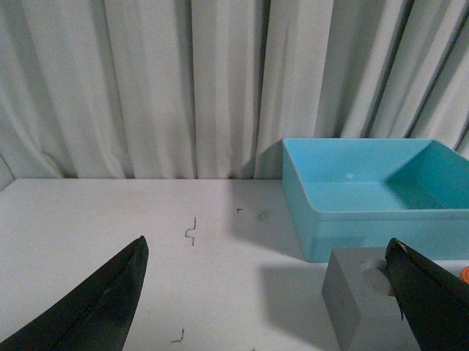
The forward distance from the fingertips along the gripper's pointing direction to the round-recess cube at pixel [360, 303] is 11 cm.
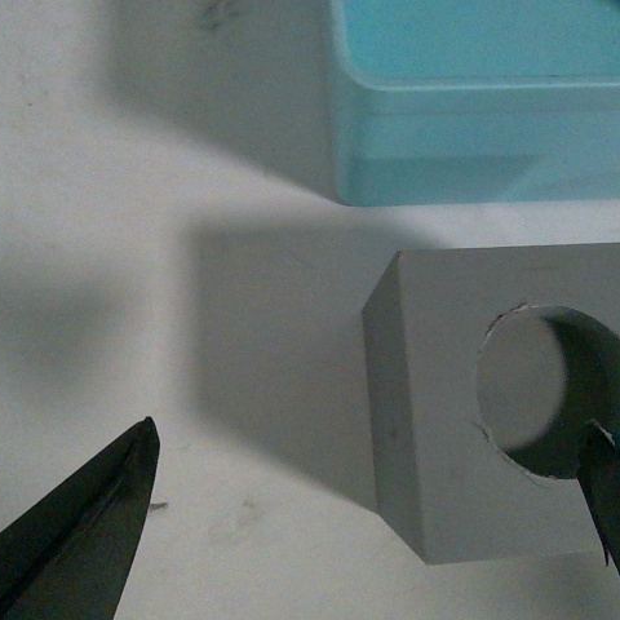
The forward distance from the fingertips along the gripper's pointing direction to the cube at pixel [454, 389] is 4 cm.
